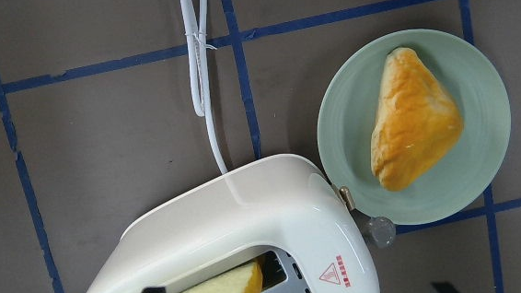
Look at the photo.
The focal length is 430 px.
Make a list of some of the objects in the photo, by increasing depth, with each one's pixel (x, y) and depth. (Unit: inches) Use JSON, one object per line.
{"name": "bread slice", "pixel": [418, 122], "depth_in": 15.9}
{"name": "green plate", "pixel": [345, 122], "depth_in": 17.6}

